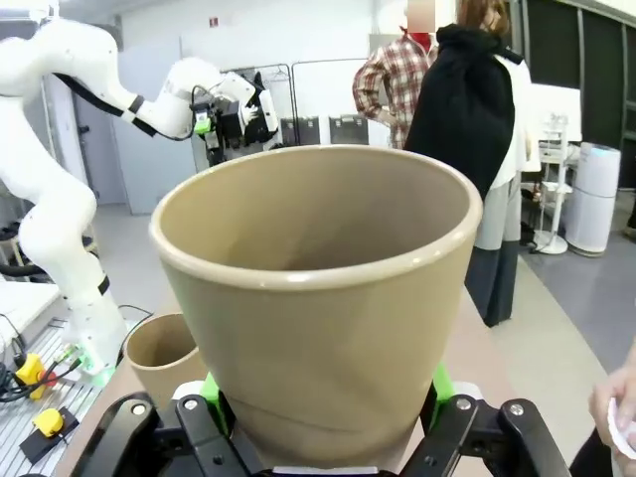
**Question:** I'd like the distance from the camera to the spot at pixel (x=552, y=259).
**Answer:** 233 centimeters.

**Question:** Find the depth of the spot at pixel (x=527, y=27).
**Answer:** 318 centimeters.

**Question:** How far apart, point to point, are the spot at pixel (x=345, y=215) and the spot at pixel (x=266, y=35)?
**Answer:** 413 centimeters.

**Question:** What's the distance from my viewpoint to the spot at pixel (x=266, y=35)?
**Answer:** 350 centimeters.

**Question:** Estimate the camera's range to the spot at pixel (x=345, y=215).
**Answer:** 13 centimeters.

